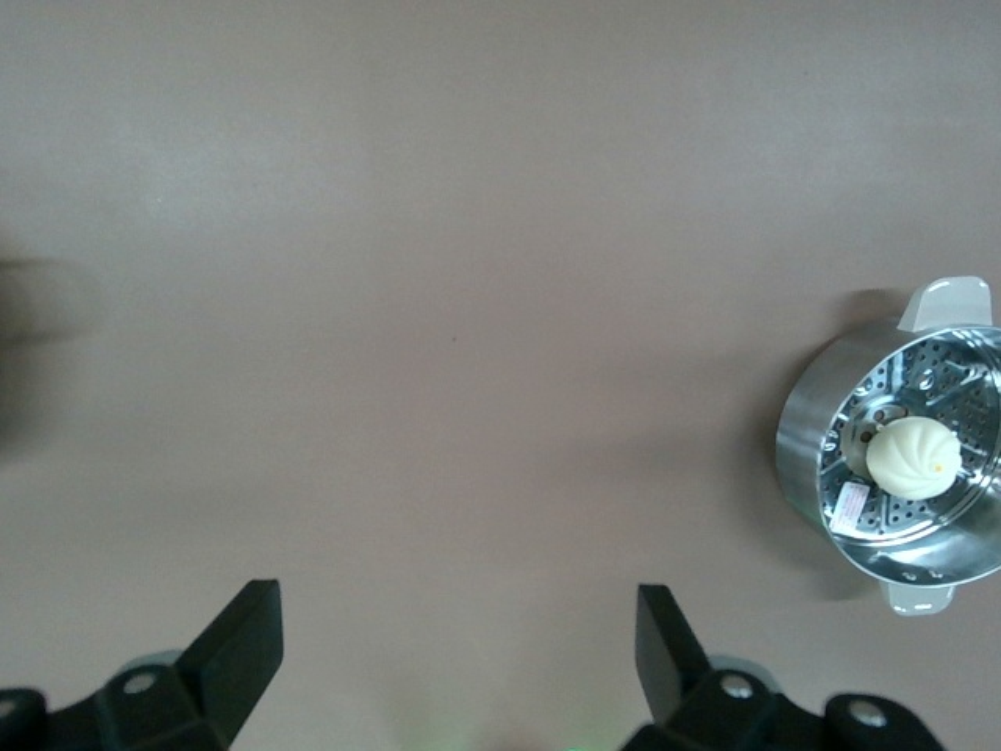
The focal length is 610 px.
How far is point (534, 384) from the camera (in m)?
0.564
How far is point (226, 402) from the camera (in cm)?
55.3
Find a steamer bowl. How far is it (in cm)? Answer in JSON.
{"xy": [817, 431], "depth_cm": 52.0}
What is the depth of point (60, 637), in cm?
59.9
